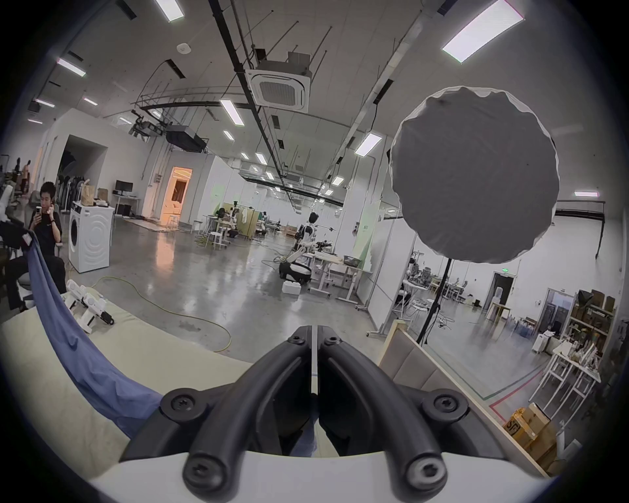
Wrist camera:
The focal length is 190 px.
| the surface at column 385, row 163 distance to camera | 5.551 m |
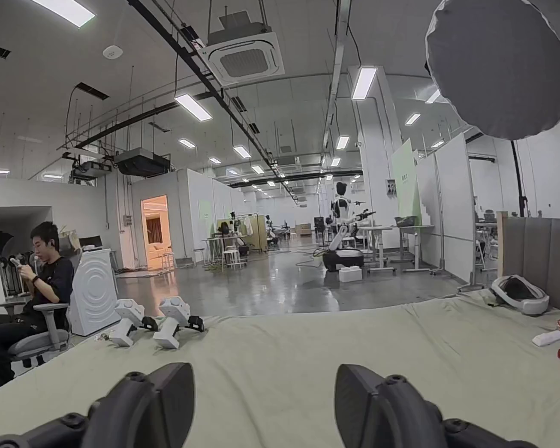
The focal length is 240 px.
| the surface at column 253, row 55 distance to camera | 2.871 m |
